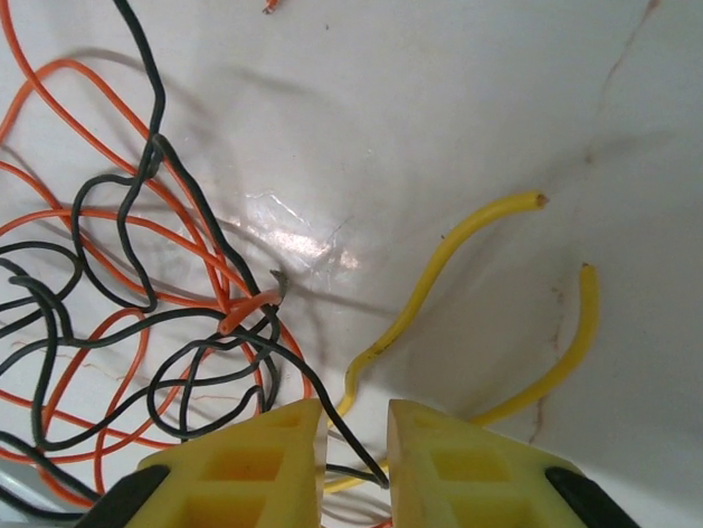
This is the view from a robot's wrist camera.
<question>which of the point at (399, 453) and the point at (162, 275) does the camera see from farther away</question>
<answer>the point at (162, 275)</answer>
<question>Estimate the distance between the camera and the point at (168, 431). Round it.</question>
<answer>0.12 m</answer>
<question>Tell me how far into the scene the point at (82, 300) sits, measured from the camera. Round it.</question>
<answer>0.13 m</answer>
<question>Estimate how far from the lens the point at (26, 320) is. Round it.</question>
<answer>0.14 m</answer>
<question>Need to know the nearer one: the point at (157, 405) or the point at (149, 478).</question>
<answer>the point at (149, 478)</answer>
<question>The point at (162, 275) to the point at (82, 300), how far? Round it.</question>
<answer>0.04 m</answer>
